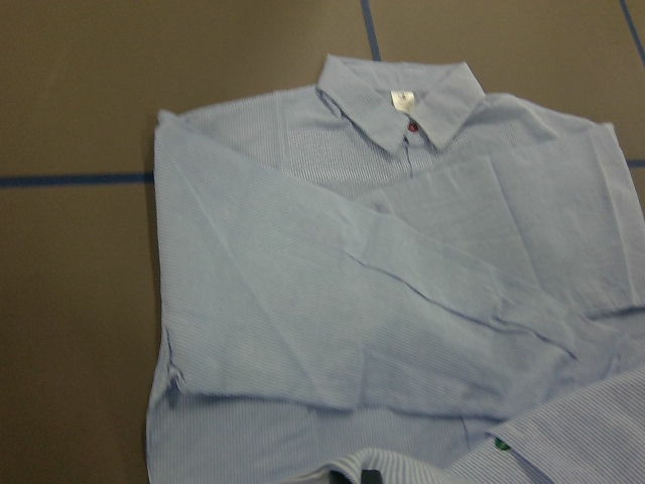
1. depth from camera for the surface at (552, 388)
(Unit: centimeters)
Estimated at 45.1 centimeters.
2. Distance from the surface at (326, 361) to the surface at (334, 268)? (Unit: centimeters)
Around 8.4 centimeters, point to point.
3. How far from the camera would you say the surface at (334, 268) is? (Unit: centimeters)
Estimated at 43.4 centimeters.
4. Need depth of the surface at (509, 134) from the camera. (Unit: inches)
Estimated at 21.1 inches.
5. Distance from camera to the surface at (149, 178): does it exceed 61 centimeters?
no
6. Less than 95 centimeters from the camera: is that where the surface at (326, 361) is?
yes
